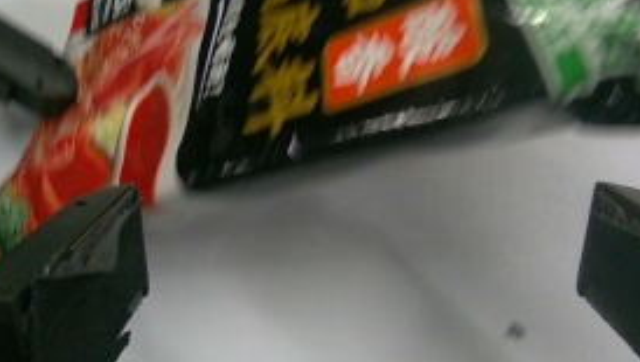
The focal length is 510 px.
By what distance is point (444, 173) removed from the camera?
0.177m

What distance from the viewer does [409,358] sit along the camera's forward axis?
5.83 inches

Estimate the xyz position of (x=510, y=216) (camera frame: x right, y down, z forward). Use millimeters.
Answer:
(62, 11, 165)

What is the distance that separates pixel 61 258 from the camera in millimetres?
68

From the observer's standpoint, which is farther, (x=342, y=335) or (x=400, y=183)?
(x=400, y=183)

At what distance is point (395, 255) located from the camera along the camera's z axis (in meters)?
0.165

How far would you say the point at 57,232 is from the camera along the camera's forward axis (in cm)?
7.4

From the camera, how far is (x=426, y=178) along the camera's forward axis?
0.177m

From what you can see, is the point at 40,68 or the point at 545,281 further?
the point at 40,68

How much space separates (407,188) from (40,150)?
0.407 ft

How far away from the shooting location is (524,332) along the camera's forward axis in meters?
0.147

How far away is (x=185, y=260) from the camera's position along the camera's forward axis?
17.6 cm

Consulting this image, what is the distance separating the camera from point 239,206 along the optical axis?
0.183m

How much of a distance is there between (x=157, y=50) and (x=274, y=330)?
97 mm

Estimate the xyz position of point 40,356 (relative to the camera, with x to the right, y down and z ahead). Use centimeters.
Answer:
(-3.5, 2.2, 6.3)

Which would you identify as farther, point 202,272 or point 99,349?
point 202,272

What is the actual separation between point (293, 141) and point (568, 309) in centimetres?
9.7

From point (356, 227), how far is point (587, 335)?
7.5 cm

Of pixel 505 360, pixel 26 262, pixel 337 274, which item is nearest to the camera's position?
pixel 26 262

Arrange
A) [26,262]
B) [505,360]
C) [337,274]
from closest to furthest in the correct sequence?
[26,262]
[505,360]
[337,274]

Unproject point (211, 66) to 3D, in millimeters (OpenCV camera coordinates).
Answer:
(-30, -32, 141)

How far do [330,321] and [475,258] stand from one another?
0.050 metres
